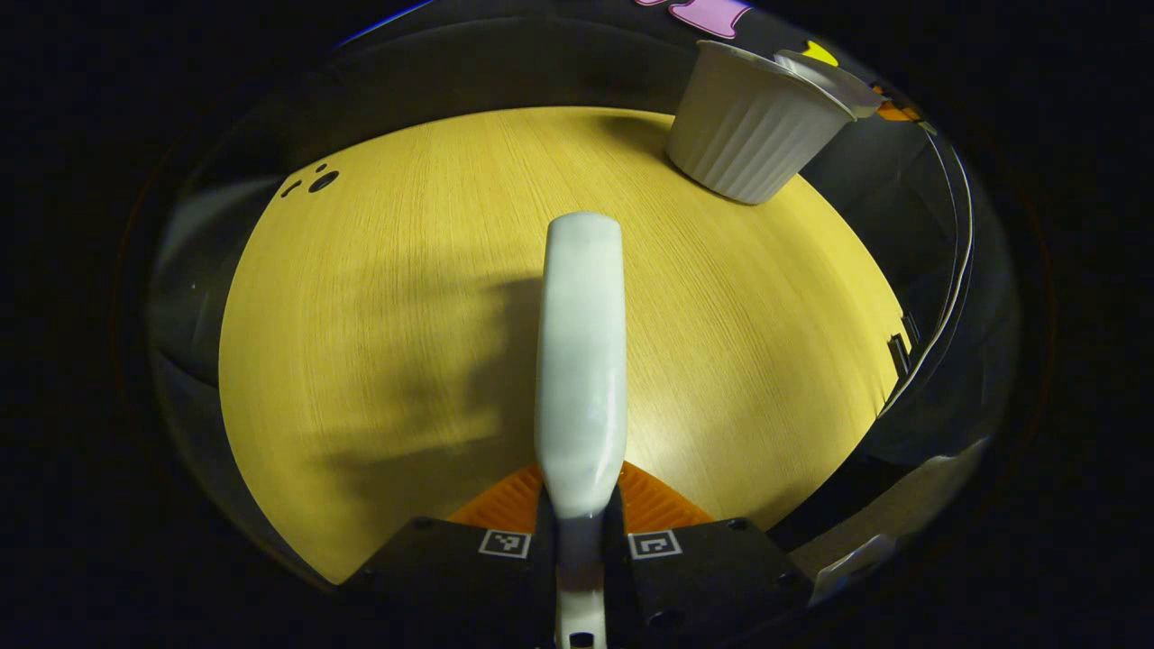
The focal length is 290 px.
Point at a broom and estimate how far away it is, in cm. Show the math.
Pixel: (581, 361)
Edges: (535, 430), (627, 430)
Size in pixels = 627 - 535 = 92 px
Real size ≈ 3.3 cm
Distance = focal length * real size / size in pixels = 290 * 3.3 / 92 = 10.4 cm
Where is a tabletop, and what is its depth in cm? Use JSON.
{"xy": [379, 270], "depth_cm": 17.5}
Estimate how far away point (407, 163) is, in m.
0.212
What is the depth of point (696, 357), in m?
0.184
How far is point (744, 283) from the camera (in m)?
0.214
